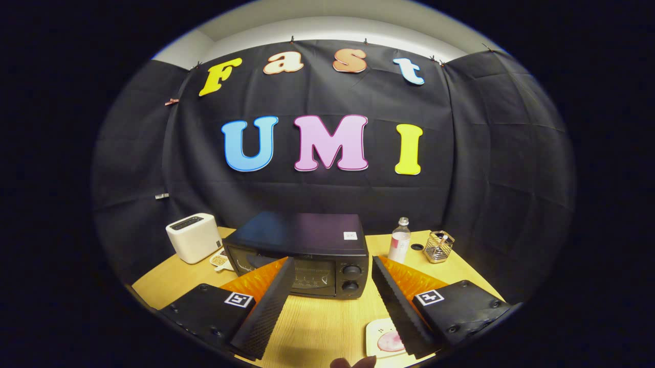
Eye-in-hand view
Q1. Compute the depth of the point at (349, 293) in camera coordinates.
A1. About 0.328 meters.

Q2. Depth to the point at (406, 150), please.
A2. About 0.810 meters.

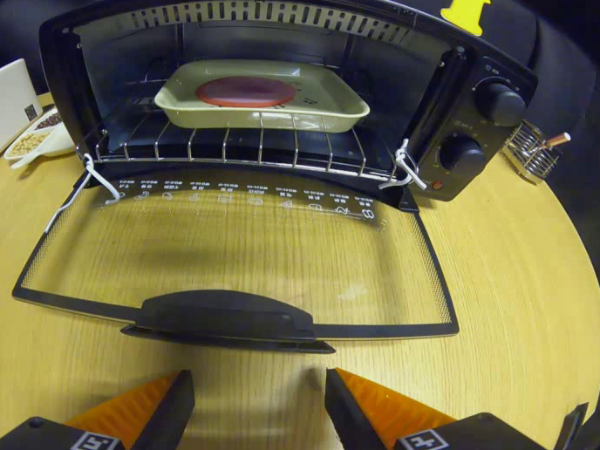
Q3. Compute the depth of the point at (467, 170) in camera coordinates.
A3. About 0.205 meters.

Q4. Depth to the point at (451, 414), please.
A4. About 0.140 meters.

